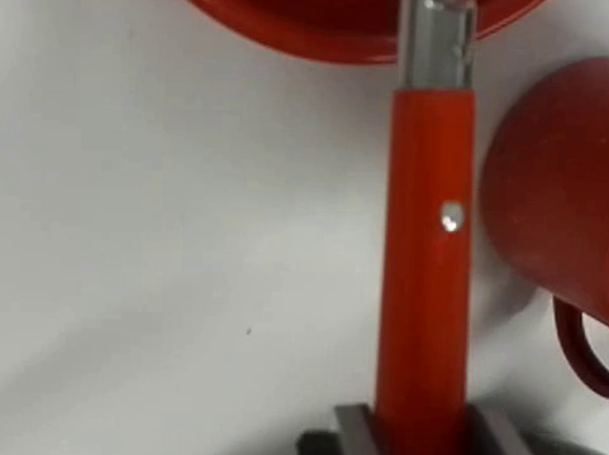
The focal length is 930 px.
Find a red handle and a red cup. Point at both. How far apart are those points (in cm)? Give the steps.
Red handle: pixel (431, 124), depth ≈ 15.5 cm
Red cup: pixel (605, 120), depth ≈ 27.0 cm
Gap in the image plane ≈ 8.0 cm
Depth gap = 27.0 − 15.5 = 11.5 cm
Distance = √(gap in the image plane² + depth gap²) = √(8.0² + 11.5²) = 14.0 cm
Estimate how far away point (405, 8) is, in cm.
15.8
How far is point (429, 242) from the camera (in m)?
0.156
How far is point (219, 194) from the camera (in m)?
0.296
